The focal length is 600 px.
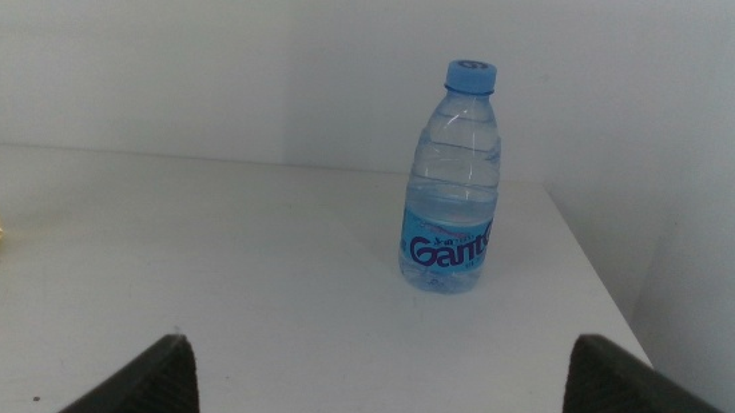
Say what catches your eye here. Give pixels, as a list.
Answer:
- water bottle (453,179)

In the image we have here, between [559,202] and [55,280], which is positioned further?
[559,202]

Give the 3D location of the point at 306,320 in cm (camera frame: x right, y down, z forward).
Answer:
(-4.1, 7.6, 40.2)

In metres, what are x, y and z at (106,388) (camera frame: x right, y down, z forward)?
(-0.040, 0.028, 0.091)

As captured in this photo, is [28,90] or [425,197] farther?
[28,90]

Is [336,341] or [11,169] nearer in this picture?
[336,341]

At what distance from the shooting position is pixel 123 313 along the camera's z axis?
38.7cm

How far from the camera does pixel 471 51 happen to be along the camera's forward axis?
0.580 meters

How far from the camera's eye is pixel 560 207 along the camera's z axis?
25.90 inches

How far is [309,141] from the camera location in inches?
24.32

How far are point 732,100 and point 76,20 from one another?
0.601m

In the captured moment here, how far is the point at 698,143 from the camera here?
609 millimetres

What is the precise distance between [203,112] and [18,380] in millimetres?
336

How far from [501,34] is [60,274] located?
16.87 inches

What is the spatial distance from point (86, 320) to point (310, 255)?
17.0 cm

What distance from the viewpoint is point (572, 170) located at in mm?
638

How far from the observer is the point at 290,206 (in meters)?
0.553

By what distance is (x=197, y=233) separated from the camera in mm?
492
